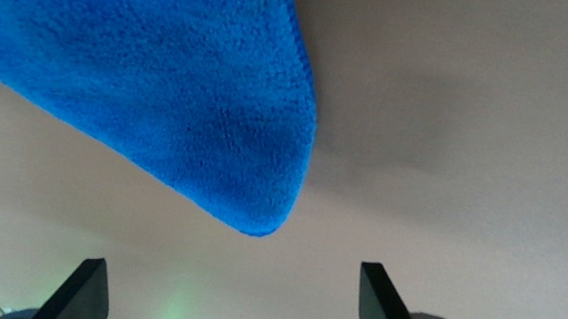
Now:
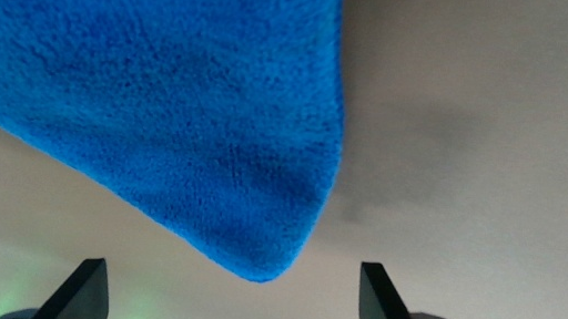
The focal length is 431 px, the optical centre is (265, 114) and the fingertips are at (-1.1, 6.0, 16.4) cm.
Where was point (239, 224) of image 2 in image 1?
[235, 182]
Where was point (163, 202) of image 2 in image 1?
[171, 165]
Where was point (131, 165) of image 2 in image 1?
[139, 131]
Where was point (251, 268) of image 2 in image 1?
[248, 222]
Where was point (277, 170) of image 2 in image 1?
[263, 129]
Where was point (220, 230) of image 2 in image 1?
[219, 189]
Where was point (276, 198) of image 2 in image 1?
[264, 155]
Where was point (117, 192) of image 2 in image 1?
[131, 158]
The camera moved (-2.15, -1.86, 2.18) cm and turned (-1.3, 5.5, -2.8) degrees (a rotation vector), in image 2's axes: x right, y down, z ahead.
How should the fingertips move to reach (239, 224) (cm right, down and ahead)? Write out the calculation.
Same point in image 1: (235, 182)
Lens distortion: small
Corrected for the turn = (235, 182) rotated by (1.3, -5.5, 2.8) degrees = (190, 170)
Shift in y = 170 − 224 = -54 px
Pixels from centre = 170 − 114 = 56 px
Depth = (focal length × move down − pixels from centre × move ahead) / shift = (431 × (-1.86) − 56 × 2.18) / (-54) = (-801.66 − 122.08) / (-54) = -923.74 / (-54) = 17.1 cm
Right of the camera = (x − centre x) × depth / focal length = (239 − 265) × 17.1 / 431 = -1.0 cm
Down from the camera = (y − centre y) × depth / focal length = (224 − 114) × 17.1 / 431 = 4.4 cm
From the fingertips = (right, down, depth) − fingertips = (-1.0, 4.4, 17.1) − (-1.1, 6.0, 16.4) = (0.1, -1.6, 0.7) cm
Between the fingers? maybe
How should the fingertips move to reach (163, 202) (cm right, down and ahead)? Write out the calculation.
Same point in image 1: (171, 165)
Lens distortion: small
Corrected for the turn = (171, 165) rotated by (1.3, -5.5, 2.8) degrees = (125, 151)
Shift in y = 151 − 202 = -51 px
Pixels from centre = 151 − 114 = 37 px
Depth = (focal length × move down − pixels from centre × move ahead) / shift = (431 × (-1.86) − 37 × 2.18) / (-51) = (-801.66 − 80.66) / (-51) = -882.32 / (-51) = 17.3 cm
Right of the camera = (x − centre x) × depth / focal length = (163 − 265) × 17.3 / 431 = -4.1 cm
Down from the camera = (y − centre y) × depth / focal length = (202 − 114) × 17.3 / 431 = 3.5 cm
From the fingertips = (right, down, depth) − fingertips = (-4.1, 3.5, 17.3) − (-1.1, 6.0, 16.4) = (-3.0, -2.5, 0.9) cm
Between the fingers? no
